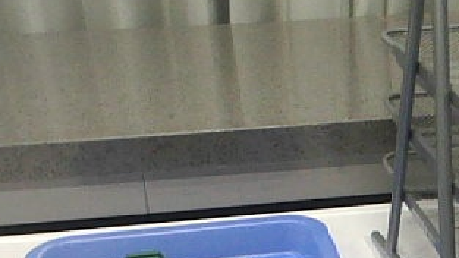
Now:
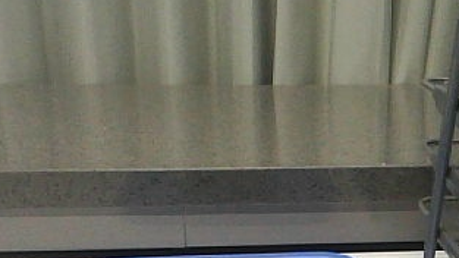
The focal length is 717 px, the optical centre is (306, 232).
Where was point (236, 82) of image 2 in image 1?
[192, 23]
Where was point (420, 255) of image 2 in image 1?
[385, 210]
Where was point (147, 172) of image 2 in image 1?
[101, 140]
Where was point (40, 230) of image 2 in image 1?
out of view
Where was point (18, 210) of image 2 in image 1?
out of view
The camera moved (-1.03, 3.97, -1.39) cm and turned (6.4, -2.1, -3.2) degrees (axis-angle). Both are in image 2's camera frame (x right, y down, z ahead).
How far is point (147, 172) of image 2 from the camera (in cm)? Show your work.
Match in image 1: (101, 140)
Lens distortion: small
Without the rotation = (101, 140) rotated by (-6.4, 2.1, 3.2) degrees = (134, 211)
Shift in y = 211 − 172 = 39 px
Pixels from centre = 211 − 232 = -21 px
Depth = (focal length × move down − pixels from centre × move ahead) / shift = (717 × 3.97 − (-21) × (-1.39)) / 39 = (2846.49 − 29.19) / 39 = 2817.3 / 39 = 72.2 cm
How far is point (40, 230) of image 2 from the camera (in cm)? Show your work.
Match in image 1: out of view, so can't triangulate
Depth by eye ≈ 73.7 cm
